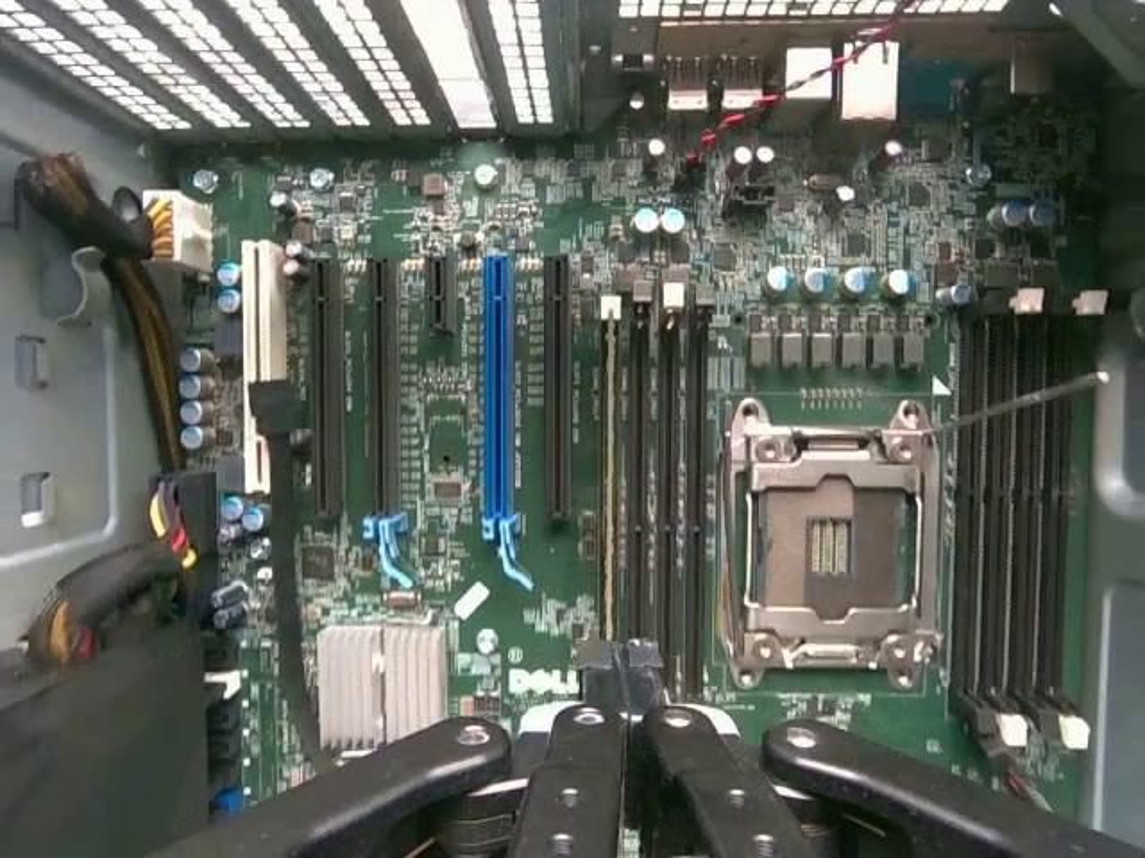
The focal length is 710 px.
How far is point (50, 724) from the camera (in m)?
0.169
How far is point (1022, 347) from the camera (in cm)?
24.2
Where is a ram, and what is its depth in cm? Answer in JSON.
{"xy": [610, 474], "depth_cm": 24.5}
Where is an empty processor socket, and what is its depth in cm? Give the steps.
Location: (827, 542)
Edge pixels: (828, 666), (831, 425)
Apparent size = sqrt((831 - 828)^2 + (666 - 425)^2) = 241 px
Actual size ≈ 8.5 cm
Depth = focal length * actual size / apparent size = 710 * 8.5 / 241 = 25.0 cm
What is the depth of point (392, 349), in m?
0.248
